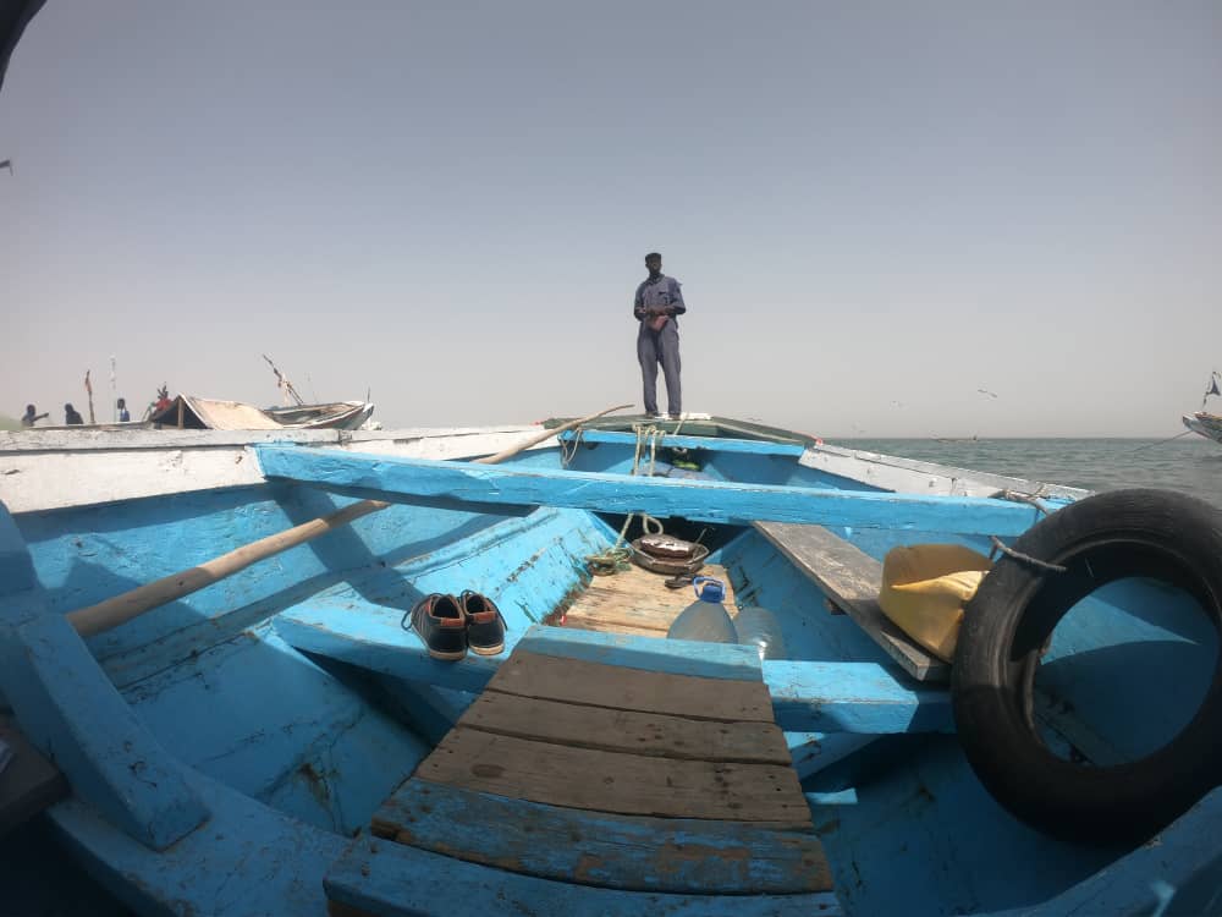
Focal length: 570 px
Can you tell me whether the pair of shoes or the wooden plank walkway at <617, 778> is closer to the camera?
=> the wooden plank walkway
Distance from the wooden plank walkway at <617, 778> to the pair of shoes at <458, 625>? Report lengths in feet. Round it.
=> 2 feet
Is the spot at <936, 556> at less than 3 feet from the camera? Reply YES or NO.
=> NO
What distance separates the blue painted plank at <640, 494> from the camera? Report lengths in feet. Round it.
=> 4 feet
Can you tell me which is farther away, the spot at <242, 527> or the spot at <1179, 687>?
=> the spot at <242, 527>
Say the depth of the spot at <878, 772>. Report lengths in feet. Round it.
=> 5 feet
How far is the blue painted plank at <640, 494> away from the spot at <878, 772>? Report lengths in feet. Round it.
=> 3 feet
